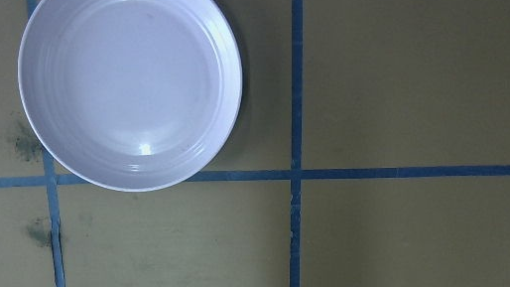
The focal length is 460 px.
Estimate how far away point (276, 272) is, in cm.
46.5
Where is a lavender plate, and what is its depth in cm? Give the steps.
Position in the image: (130, 78)
Edges: (18, 80), (242, 80)
Size in the image = 242 - 18 = 224 px
Actual size ≈ 19.7 cm
Depth = focal length · actual size / size in the image = 460 · 19.7 / 224 = 40.5 cm
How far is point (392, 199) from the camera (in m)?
0.45
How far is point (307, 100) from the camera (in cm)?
43.0
